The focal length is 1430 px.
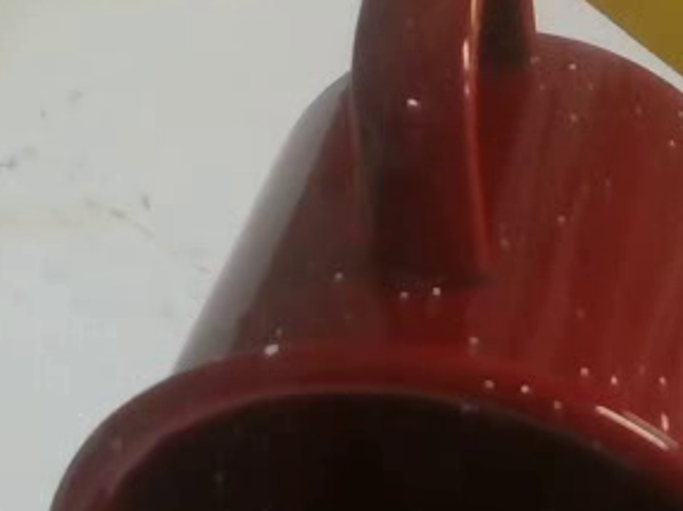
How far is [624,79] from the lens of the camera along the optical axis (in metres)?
0.20

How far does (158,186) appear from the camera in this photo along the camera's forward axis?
513mm

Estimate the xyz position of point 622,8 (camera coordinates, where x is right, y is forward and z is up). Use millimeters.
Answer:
(182, 930, 161)

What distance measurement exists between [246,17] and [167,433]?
16.99 inches

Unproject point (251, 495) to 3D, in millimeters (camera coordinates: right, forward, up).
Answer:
(-13, 206, -34)

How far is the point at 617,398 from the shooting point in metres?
0.14

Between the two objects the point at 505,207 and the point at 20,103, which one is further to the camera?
the point at 20,103

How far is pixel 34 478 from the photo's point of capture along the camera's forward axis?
1.453 feet

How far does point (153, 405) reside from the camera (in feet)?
0.49

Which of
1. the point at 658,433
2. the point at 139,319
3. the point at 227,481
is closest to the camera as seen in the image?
the point at 658,433

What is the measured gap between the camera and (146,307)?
0.49 m

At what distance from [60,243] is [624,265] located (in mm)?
351

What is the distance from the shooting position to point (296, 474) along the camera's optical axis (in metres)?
0.21

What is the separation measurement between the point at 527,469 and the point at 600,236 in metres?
0.06

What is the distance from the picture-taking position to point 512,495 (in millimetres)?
213

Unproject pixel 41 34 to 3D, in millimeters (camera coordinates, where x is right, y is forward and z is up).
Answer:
(-105, 533, 78)

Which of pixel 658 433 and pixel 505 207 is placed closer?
pixel 658 433

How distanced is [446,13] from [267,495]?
0.292 feet

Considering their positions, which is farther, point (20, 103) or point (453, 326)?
point (20, 103)

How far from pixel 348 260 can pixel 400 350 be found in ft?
0.06

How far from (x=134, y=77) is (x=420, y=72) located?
15.92 inches

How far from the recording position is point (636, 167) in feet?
0.58

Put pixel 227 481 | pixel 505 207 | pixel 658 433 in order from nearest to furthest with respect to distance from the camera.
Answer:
1. pixel 658 433
2. pixel 505 207
3. pixel 227 481
